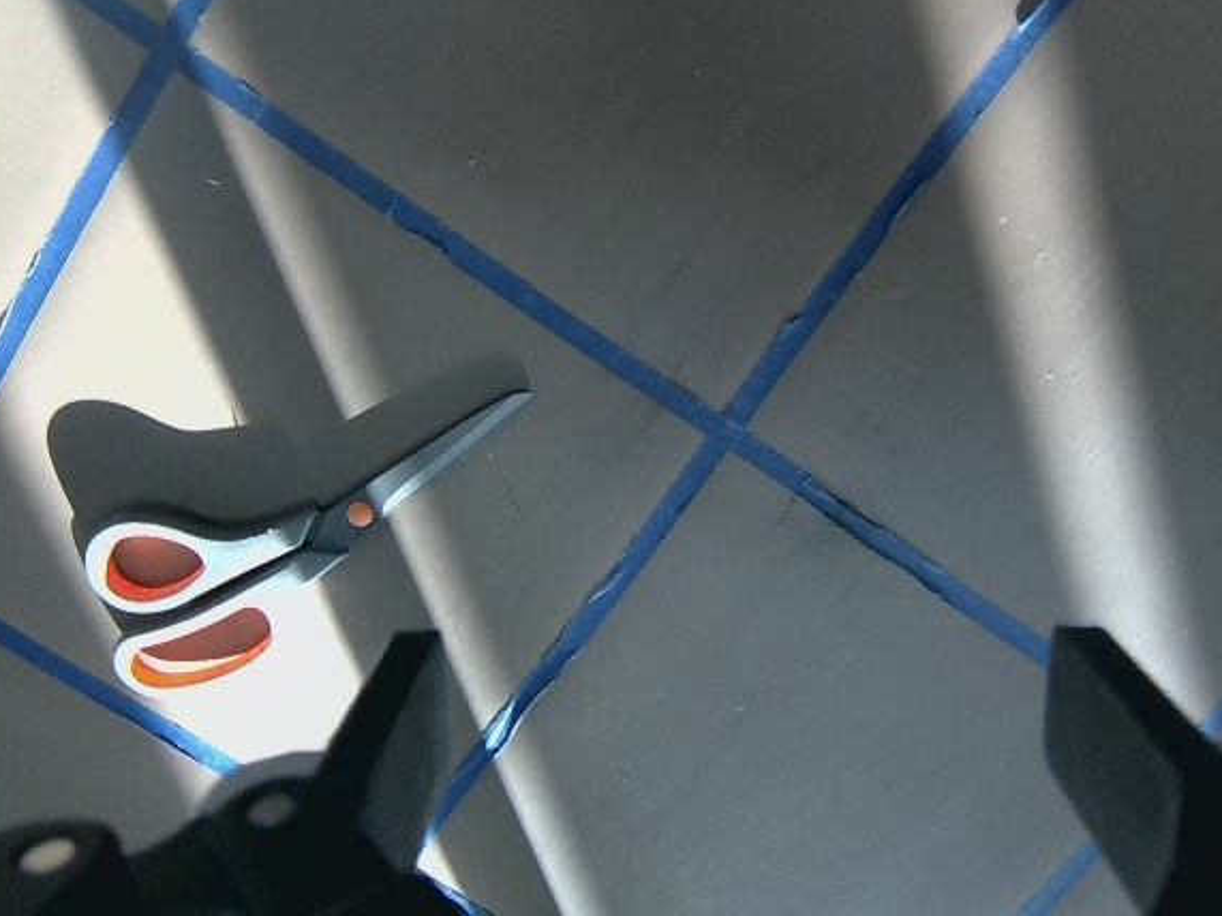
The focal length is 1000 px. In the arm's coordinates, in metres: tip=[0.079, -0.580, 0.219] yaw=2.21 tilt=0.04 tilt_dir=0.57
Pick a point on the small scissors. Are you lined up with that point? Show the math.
Small scissors: at (197, 578)
Spot straight below the gripper: (720, 358)
Error right in the image ≈ -0.200 m
Error up in the image ≈ -0.082 m
Image right, in the arm's axes = (cos(yaw), sin(yaw)) = (cos(2.21), sin(2.21)) = (-0.597, 0.803)
Image up, in the arm's axes = (-sin(yaw), cos(yaw)) = (-0.803, -0.597)
Move = error right × image right + error up × image up = -0.200 × (-0.597, 0.803) + (-0.082) × (-0.803, -0.597) = (0.185, -0.112) m
Target = tip + move = (0.079, -0.580) + (0.185, -0.112) = (0.264, -0.692) m
Distance to move = √(0.185² + (-0.112)²) = 0.216 m
Lined up (within 0.02 m)? 0.216 ≥ 0.02, so no
